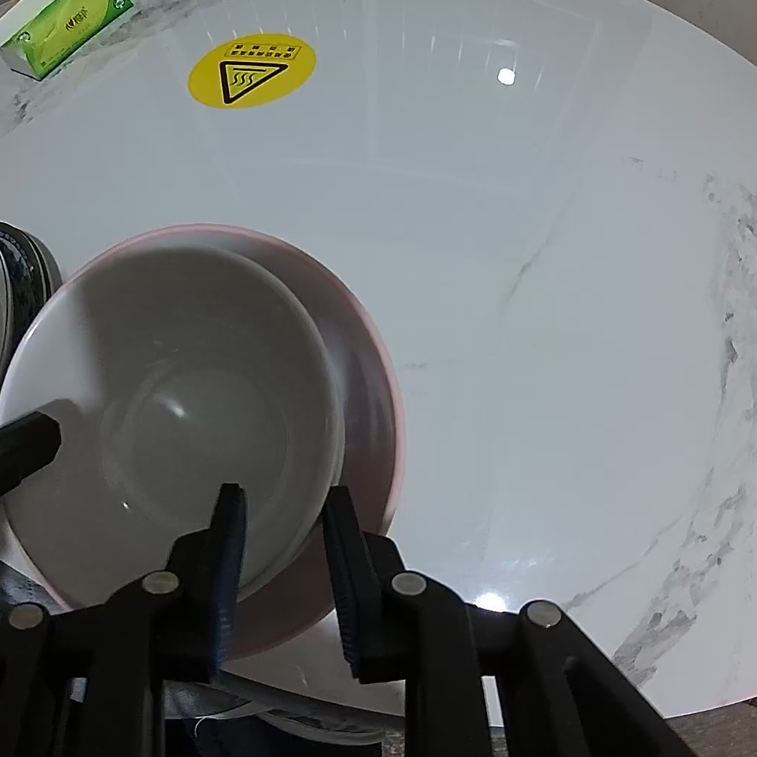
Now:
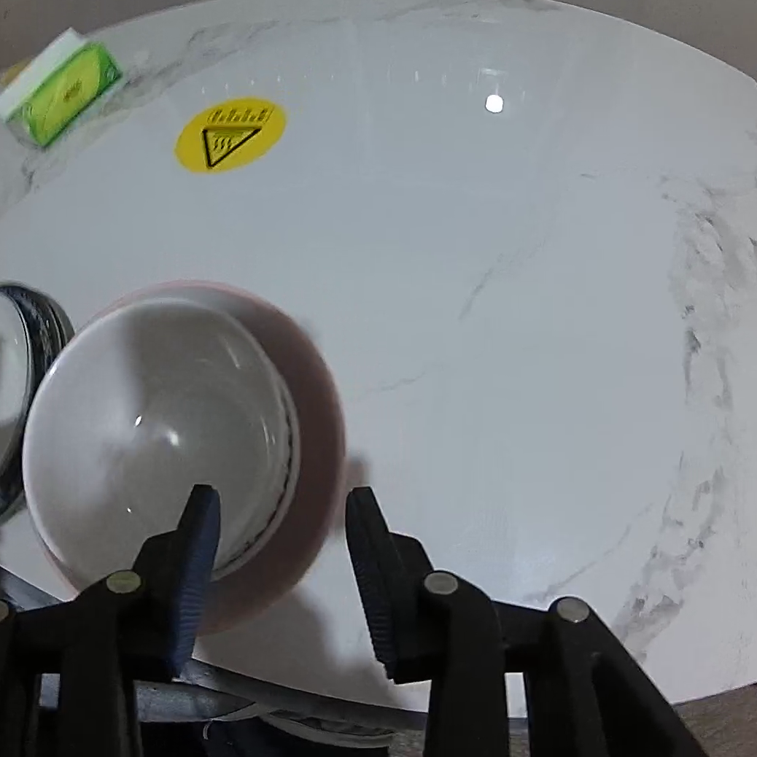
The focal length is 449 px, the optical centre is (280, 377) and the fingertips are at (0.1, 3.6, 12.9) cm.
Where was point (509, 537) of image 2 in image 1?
[525, 544]
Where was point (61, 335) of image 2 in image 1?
[46, 283]
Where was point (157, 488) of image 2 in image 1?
[157, 470]
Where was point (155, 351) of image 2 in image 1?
[161, 307]
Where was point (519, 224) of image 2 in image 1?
[554, 212]
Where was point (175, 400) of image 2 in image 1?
[181, 367]
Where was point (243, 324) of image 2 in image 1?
[273, 275]
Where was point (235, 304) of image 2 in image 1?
[262, 251]
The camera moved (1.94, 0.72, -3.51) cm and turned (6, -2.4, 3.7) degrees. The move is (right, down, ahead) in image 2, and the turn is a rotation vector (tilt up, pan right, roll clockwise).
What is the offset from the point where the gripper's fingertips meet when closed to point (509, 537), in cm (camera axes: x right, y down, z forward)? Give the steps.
In image 1: (525, 544)
Lens distortion: too large to triangulate
Estimated depth ~ 19.8 cm
Right of the camera ~ 11.7 cm
Down from the camera ~ 8.2 cm
From the fingertips = (right, down, depth) - fingertips = (11.7, 8.2, 19.8) - (0.1, 3.6, 12.9) = (11.6, 4.6, 6.9) cm
Between the fingers? no
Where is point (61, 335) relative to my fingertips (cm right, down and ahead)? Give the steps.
In image 1: (46, 283)
Lens distortion: too large to triangulate
Estimated depth ~ 28.0 cm
Right of the camera ~ -14.9 cm
Down from the camera ~ -2.8 cm
From the fingertips = (right, down, depth) - fingertips = (-14.9, -2.8, 28.0) - (0.1, 3.6, 12.9) = (-15.0, -6.4, 15.1) cm
Between the fingers? no
